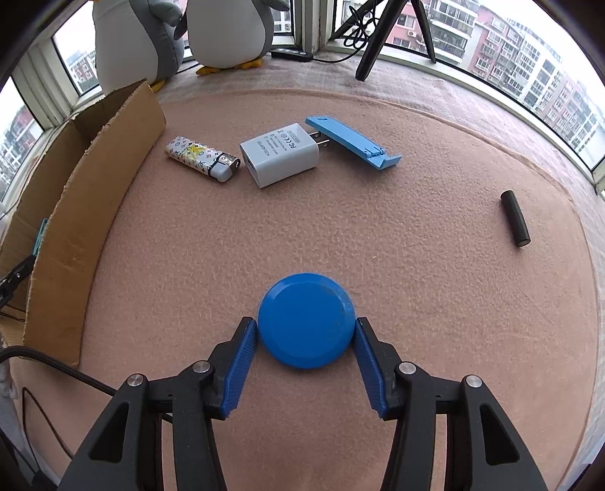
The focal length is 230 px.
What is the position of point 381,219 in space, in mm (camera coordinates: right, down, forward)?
(53, -29, 149)

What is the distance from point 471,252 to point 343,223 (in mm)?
101

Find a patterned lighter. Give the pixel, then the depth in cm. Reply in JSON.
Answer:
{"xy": [202, 158], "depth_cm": 15.8}

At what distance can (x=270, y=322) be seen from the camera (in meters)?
0.111

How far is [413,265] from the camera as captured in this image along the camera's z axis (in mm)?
138

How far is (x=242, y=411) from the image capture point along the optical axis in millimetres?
108

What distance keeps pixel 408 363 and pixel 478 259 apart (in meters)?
0.117

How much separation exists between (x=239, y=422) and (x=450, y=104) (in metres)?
0.411

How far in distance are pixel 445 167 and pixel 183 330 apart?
0.242m

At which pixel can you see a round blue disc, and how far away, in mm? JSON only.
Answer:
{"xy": [306, 321], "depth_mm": 111}

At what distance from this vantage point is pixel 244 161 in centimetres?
16.7

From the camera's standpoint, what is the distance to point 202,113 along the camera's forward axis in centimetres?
19.8

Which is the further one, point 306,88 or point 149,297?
point 306,88

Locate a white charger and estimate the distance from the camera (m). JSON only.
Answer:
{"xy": [281, 153], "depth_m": 0.142}

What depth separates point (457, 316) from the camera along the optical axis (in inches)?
4.94

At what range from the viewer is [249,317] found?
11.6cm

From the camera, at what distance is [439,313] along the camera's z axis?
0.127 m

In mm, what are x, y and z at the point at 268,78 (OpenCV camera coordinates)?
(-44, -233, 226)

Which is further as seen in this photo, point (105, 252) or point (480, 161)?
point (480, 161)

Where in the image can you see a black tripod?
[378,41]

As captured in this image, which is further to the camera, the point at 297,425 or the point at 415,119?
the point at 415,119

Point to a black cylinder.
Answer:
(515, 218)

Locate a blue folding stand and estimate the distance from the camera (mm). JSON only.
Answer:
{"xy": [351, 145], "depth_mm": 152}
